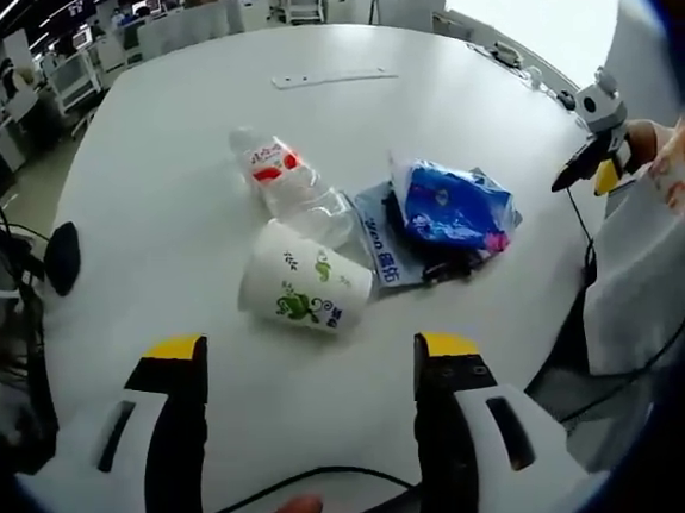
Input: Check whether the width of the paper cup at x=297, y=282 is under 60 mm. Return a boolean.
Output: false
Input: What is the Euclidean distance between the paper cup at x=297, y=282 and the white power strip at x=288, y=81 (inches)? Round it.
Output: 17
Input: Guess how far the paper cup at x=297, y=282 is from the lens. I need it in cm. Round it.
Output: 16
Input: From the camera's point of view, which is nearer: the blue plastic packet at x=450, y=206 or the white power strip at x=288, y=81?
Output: blue plastic packet
